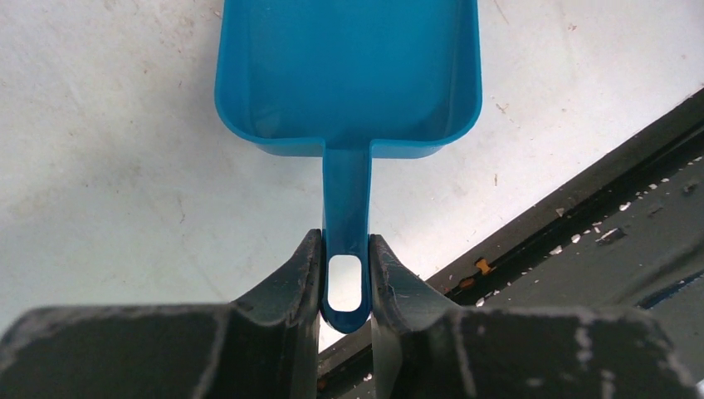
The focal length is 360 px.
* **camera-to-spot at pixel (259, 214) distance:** 0.203 meters
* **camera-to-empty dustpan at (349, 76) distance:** 0.161 meters
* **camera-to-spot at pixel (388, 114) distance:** 0.160 meters
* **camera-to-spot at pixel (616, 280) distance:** 0.210 meters
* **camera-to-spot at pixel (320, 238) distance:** 0.136 meters
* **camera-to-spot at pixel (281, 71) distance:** 0.160 meters
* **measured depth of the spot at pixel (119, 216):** 0.202 meters
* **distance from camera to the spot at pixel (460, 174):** 0.204 meters
